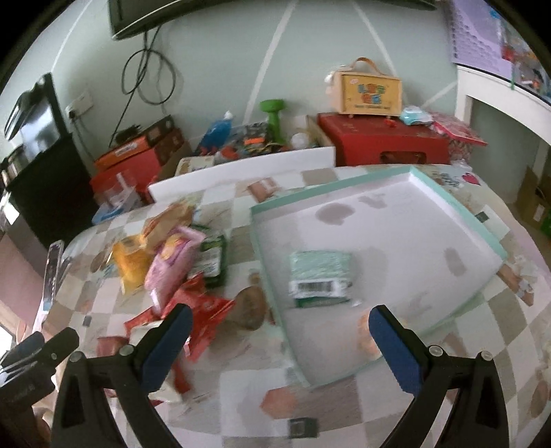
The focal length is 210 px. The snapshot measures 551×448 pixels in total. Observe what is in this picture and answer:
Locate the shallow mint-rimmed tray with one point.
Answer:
(489, 238)

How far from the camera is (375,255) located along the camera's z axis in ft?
0.760

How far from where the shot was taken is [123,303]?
0.236 m

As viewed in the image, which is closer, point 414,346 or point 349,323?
point 414,346

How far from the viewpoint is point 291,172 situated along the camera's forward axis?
38.6 cm

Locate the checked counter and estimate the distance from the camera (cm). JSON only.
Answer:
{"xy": [241, 386], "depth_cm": 15.9}

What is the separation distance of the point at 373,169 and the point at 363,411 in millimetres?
383

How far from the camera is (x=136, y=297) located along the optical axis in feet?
0.792

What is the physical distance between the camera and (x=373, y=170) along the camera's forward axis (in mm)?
358

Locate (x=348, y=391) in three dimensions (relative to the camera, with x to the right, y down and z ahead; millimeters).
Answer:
(60, 129, 144)

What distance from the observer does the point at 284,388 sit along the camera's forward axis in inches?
6.09

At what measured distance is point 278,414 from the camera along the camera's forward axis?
0.138 meters

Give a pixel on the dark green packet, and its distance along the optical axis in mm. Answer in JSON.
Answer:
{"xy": [214, 257], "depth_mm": 243}

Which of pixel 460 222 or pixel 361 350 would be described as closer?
pixel 361 350

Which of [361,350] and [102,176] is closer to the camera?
[361,350]

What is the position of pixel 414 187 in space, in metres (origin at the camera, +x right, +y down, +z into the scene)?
(0.237, -0.096, 0.307)

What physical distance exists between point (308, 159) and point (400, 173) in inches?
7.04

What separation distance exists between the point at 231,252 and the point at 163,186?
266 mm

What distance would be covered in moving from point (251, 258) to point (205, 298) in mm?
96

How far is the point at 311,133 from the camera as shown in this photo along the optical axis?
56.5 cm
